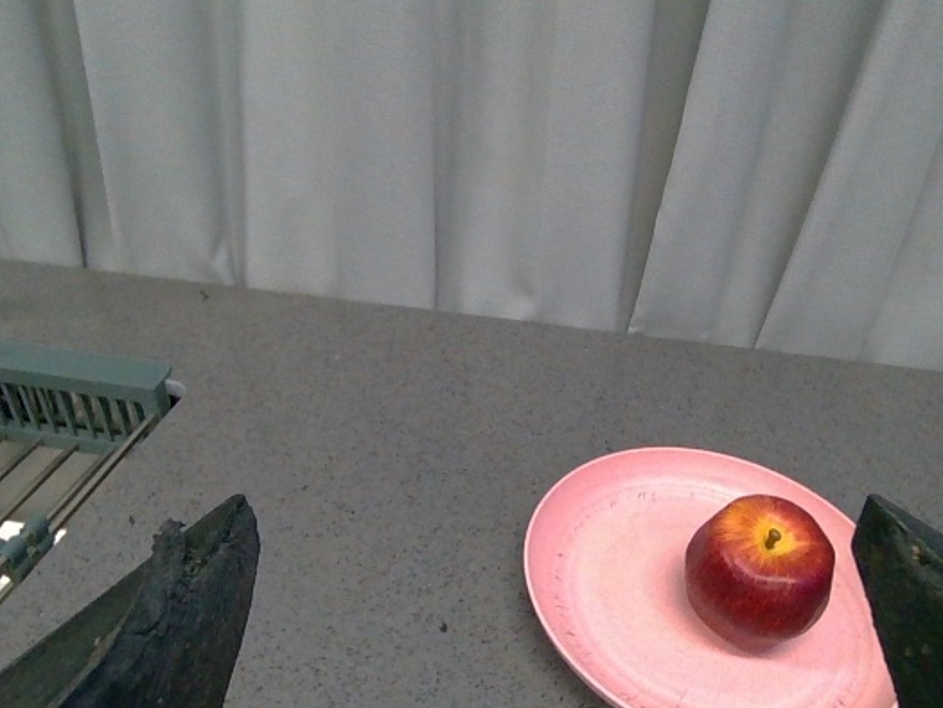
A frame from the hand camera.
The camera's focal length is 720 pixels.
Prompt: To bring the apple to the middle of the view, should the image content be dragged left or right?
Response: left

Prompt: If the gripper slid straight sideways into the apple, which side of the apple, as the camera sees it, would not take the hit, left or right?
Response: right

